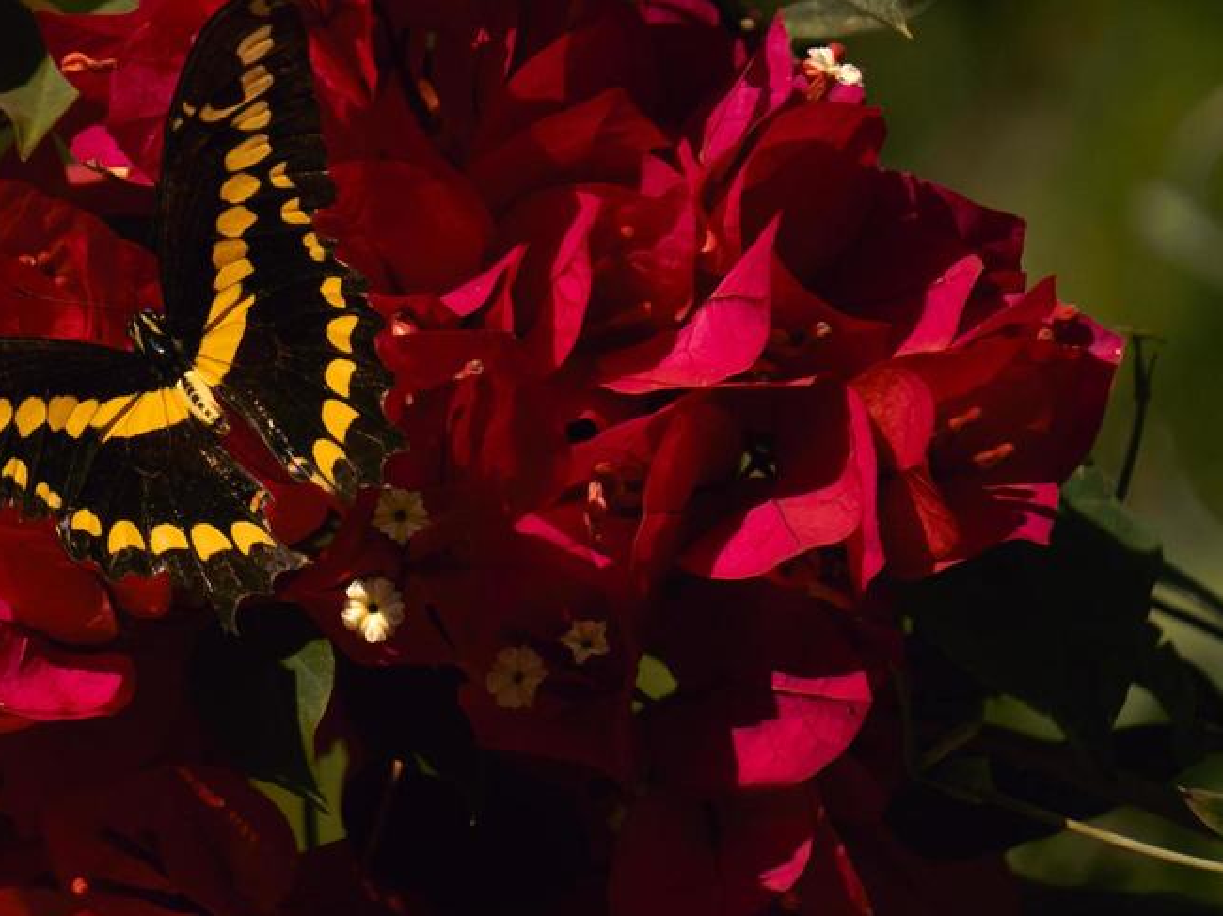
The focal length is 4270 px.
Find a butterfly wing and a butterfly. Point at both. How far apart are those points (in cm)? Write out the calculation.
Butterfly wing: pixel (268, 251), depth: about 67.2 cm
Butterfly: pixel (179, 356), depth: about 68.0 cm
Gap in the image plane: about 2.2 cm
Depth gap = 68.0 - 67.2 = 0.8 cm
Total distance = sqrt(gap in the image plane^2 + depth gap^2) = sqrt(2.2^2 + 0.8^2) = 2.3 cm
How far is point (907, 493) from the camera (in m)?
0.649
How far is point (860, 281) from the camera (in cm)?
67.8
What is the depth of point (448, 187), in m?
0.663
